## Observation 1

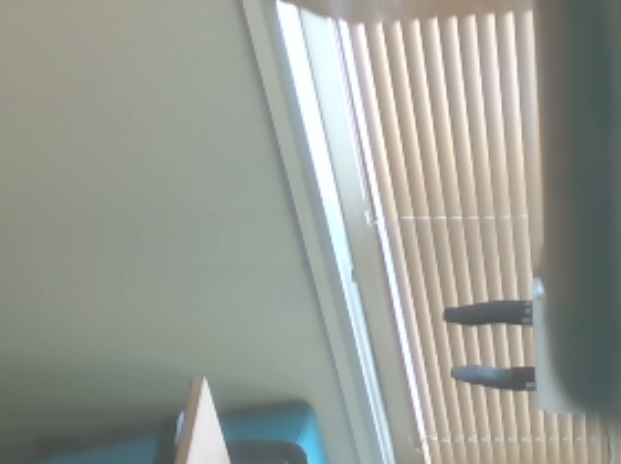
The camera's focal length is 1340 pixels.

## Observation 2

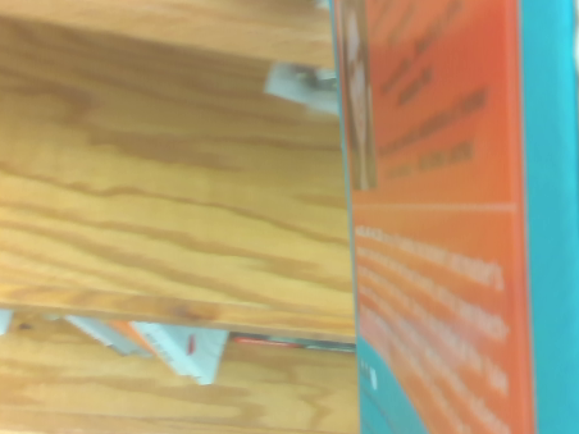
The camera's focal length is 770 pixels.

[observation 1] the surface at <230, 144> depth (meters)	1.86
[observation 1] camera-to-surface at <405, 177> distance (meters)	1.86
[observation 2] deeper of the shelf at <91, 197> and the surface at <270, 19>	shelf at <91, 197>
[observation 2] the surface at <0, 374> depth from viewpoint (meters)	0.95
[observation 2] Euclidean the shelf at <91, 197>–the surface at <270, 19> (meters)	0.37
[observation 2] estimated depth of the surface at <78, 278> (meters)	0.62
